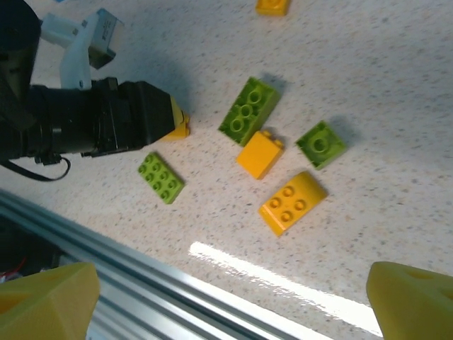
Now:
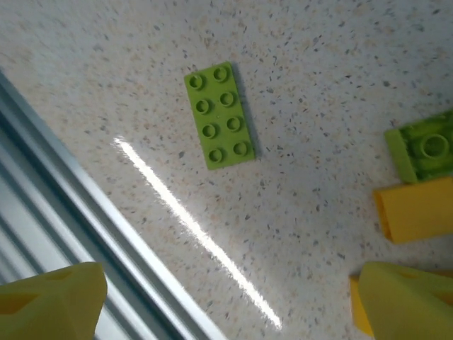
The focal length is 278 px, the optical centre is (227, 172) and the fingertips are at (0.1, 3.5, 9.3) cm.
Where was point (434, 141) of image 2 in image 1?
[235, 122]
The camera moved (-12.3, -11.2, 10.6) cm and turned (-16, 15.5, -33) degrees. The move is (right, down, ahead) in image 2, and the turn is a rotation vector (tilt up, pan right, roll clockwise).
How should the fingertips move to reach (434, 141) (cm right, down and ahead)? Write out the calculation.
In image 1: (235, 122)
Lens distortion: small
With the camera's turn undone = (235, 122) rotated by (16, -15.5, 33) degrees = (213, 30)
Disparity in x = 213 - 434 = -221 px
Pixels from centre = 213 - 227 = -14 px
Depth = (focal length * move right - pixels from centre * move ahead) / disparity = (278 * (-12.3) - (-14) * 10.6) / (-221) = (-3419.4 - (-148.4)) / (-221) = -3271 / (-221) = 14.8 cm
Right of the camera ~ 11.2 cm
Down from the camera ~ -1.7 cm
Offset = (right, down, depth) - fingertips = (11.2, -1.7, 14.8) - (0.1, 3.5, 9.3) = (11.1, -5.2, 5.5) cm
Would the fingertips close on that exact spot? no
